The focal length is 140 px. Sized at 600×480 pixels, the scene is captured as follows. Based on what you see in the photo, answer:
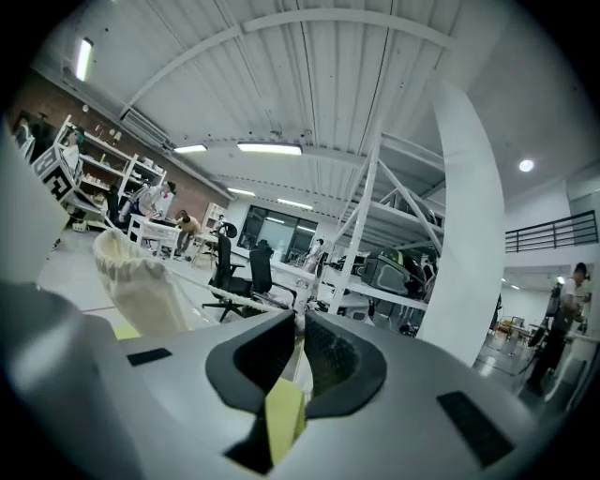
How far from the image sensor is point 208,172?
14.409ft

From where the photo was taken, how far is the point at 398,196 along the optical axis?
734 millimetres

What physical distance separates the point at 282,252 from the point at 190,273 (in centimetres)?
328.7

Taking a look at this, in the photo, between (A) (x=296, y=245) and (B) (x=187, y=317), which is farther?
(A) (x=296, y=245)

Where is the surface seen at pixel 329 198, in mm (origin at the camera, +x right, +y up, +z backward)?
(848, 1312, -4136)

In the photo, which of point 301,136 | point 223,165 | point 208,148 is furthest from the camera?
point 223,165

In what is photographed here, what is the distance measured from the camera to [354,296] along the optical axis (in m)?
1.176

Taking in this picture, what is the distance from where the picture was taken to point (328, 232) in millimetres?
5119

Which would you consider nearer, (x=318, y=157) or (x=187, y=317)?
(x=187, y=317)

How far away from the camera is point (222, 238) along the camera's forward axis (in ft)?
4.488

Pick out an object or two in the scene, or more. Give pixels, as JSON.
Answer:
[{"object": "bag", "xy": [141, 280]}]

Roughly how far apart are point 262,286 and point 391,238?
50.16 inches

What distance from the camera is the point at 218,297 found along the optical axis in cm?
141.1

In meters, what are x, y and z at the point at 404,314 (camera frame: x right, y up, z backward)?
(2.559, -1.810, -2.842)

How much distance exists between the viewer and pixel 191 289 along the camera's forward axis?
1.845 meters

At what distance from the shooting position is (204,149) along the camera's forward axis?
238.8 centimetres

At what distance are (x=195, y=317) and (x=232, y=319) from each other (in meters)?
0.451

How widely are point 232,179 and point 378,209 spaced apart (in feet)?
17.190
